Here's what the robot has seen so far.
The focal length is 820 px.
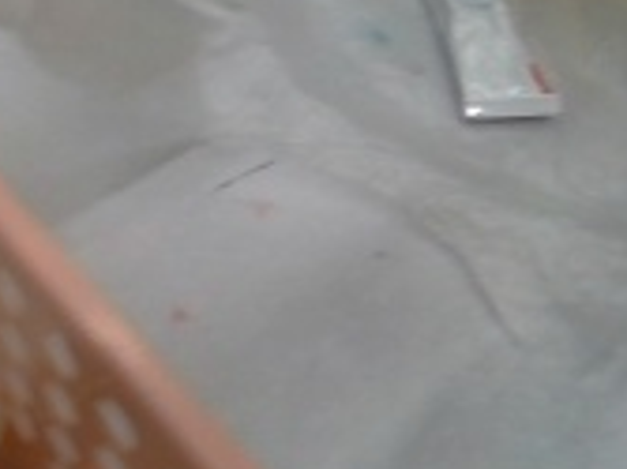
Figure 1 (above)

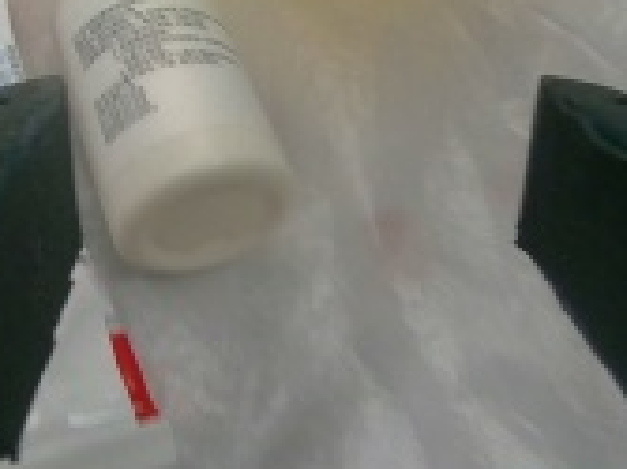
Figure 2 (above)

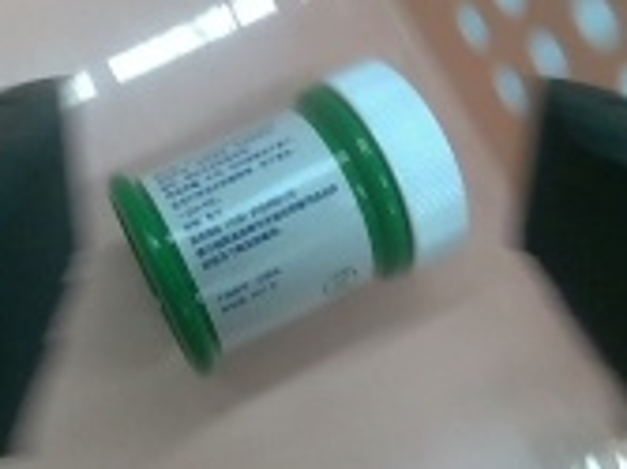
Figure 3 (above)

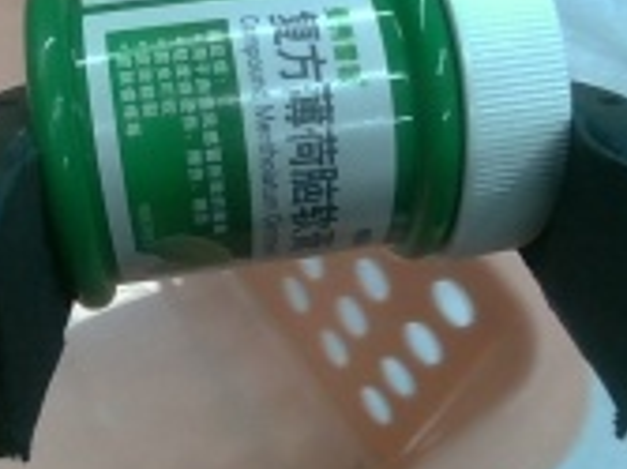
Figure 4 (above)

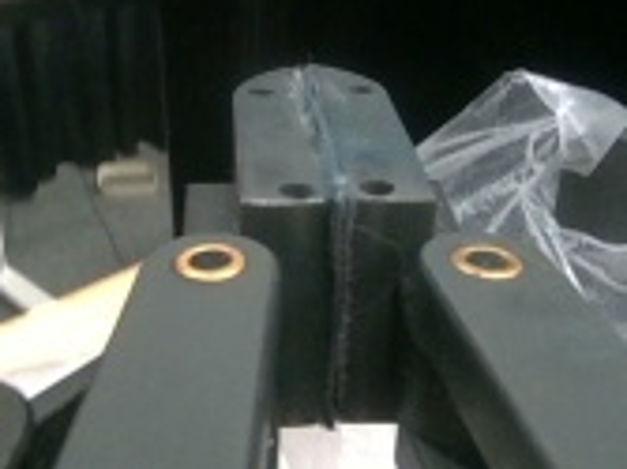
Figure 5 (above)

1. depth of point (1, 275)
1.808 metres
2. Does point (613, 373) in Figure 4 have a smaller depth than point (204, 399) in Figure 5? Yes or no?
no
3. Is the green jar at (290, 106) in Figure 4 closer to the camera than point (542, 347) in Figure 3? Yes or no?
yes
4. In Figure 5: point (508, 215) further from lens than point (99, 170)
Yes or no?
no
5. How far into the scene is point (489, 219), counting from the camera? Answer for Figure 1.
0.249 metres
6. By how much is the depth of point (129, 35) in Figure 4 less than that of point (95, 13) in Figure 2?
0.057 metres
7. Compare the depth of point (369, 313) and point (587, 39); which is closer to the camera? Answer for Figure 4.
point (369, 313)
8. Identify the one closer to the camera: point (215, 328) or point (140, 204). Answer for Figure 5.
point (215, 328)
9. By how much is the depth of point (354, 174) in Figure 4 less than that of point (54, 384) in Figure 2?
0.032 metres
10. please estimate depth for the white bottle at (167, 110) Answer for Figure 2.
0.126 metres
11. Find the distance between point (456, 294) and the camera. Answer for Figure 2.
0.146 metres
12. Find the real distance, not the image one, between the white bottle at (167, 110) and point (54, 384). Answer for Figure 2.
0.045 metres
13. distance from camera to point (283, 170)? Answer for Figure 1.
0.248 metres
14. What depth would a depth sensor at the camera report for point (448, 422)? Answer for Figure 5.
0.085 metres
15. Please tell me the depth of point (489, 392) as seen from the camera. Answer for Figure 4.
0.127 metres
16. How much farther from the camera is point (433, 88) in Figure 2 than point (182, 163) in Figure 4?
0.085 metres
